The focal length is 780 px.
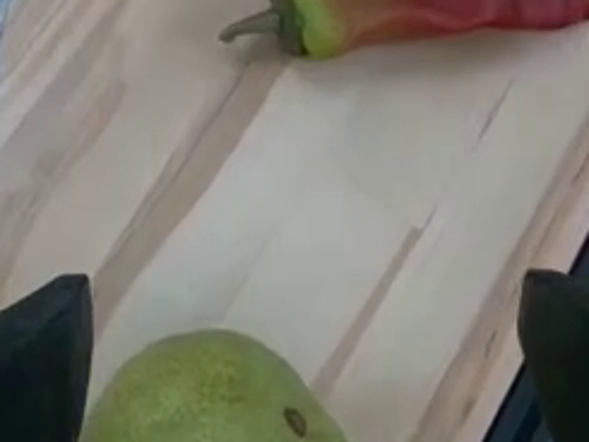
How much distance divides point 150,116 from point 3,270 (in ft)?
0.230

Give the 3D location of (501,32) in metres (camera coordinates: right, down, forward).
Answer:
(0.077, -0.072, 0.296)

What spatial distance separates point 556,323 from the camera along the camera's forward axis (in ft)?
0.325

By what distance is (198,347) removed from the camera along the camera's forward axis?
21.9 cm

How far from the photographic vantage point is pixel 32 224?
0.820ft

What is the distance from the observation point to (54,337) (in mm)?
87

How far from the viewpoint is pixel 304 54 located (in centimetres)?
26.1

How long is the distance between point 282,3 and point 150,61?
49mm

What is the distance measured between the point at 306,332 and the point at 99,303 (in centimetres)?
7.1

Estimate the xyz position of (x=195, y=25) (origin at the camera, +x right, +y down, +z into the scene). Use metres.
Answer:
(-0.035, -0.069, 0.267)

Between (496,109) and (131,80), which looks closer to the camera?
(131,80)

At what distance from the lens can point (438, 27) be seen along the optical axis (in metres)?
0.261

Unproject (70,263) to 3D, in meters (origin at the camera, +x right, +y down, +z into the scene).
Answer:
(-0.074, 0.014, 0.252)

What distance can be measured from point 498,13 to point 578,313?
0.629 ft

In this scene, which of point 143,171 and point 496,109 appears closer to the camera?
point 143,171

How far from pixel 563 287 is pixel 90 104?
19.2cm

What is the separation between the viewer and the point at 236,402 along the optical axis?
0.671 feet

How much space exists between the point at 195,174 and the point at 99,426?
0.092 m

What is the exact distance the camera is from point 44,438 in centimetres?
8.6

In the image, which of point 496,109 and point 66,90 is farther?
point 496,109

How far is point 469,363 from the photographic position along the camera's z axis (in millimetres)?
285
